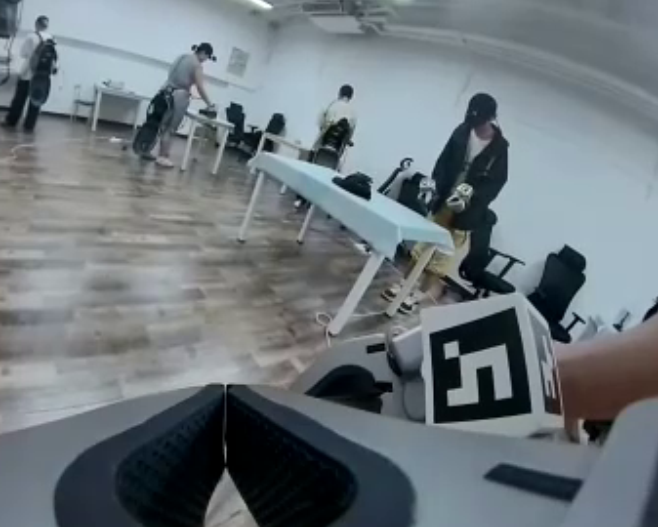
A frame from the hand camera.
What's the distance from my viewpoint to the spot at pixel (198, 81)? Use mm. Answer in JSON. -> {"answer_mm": 3043}
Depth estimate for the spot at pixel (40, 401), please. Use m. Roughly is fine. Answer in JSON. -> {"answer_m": 0.60}
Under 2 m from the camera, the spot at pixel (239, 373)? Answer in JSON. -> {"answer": true}
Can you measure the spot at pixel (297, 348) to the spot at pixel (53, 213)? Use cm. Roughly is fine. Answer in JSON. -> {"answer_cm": 181}
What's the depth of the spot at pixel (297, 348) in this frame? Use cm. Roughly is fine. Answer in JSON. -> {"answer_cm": 156}
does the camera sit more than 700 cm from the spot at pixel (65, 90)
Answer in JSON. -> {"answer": false}
